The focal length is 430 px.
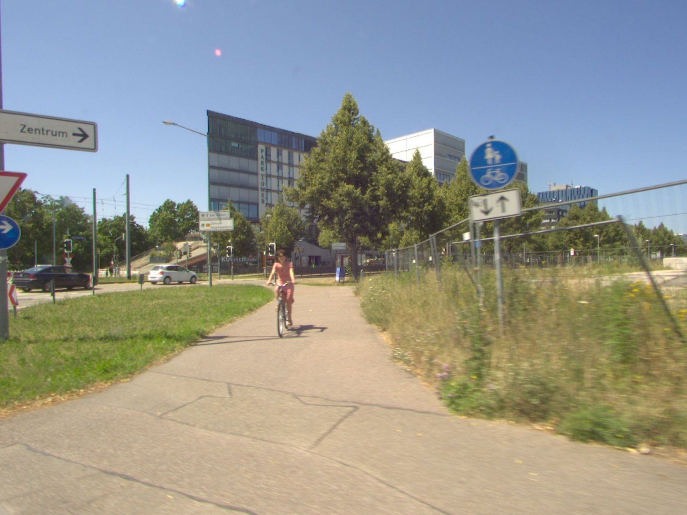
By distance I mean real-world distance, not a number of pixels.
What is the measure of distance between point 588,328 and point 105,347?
714 cm

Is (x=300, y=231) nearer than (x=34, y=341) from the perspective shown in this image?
No

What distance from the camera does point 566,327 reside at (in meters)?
4.96

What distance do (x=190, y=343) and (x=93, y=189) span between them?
133 feet

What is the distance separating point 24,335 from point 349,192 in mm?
24375

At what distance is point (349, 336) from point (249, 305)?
7.70m

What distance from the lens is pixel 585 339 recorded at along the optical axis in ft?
14.2

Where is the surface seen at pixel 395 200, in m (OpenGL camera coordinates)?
(4.20, 4.46, -35.47)

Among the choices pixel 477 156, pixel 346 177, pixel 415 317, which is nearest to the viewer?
pixel 477 156

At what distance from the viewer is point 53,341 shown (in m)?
7.72

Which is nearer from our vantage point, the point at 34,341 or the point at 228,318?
the point at 34,341

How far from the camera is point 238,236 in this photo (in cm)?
6626

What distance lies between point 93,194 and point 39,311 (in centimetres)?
3462

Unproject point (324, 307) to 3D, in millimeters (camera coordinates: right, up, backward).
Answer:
(-645, -1633, -14777)

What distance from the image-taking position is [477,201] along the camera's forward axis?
554 centimetres

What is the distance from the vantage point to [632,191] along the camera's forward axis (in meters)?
3.77

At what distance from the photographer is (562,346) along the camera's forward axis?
471 centimetres

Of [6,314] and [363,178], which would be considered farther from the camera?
[363,178]

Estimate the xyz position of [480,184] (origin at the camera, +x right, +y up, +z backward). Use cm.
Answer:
(176, 91, -563)

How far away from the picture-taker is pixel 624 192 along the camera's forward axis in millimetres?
3808

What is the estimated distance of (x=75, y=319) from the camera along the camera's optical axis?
10.4 meters

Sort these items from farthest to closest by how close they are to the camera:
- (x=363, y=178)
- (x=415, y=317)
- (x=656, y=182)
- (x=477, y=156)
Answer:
(x=363, y=178)
(x=415, y=317)
(x=477, y=156)
(x=656, y=182)

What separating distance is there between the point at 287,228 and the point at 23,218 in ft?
120
